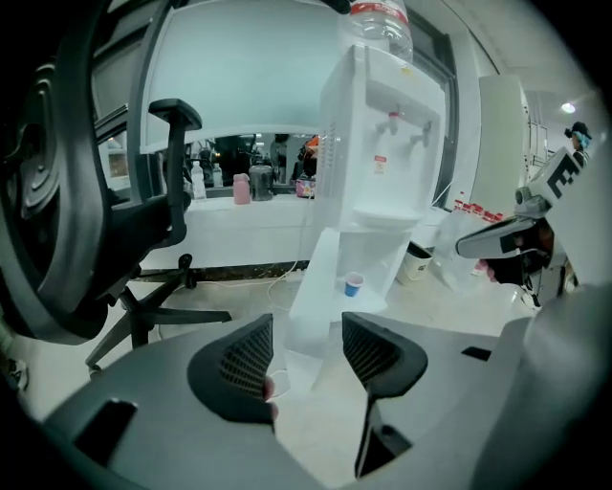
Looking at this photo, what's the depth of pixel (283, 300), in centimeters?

Estimated at 60.8 centimeters.

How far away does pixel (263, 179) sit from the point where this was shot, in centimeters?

Maybe 64.7 centimeters.

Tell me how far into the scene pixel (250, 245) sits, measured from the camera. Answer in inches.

I'd say 24.7 inches.

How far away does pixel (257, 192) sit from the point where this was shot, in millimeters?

Roughly 674 millimeters.

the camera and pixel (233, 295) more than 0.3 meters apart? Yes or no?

yes

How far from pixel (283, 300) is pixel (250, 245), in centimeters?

I'd say 28.7 centimeters.

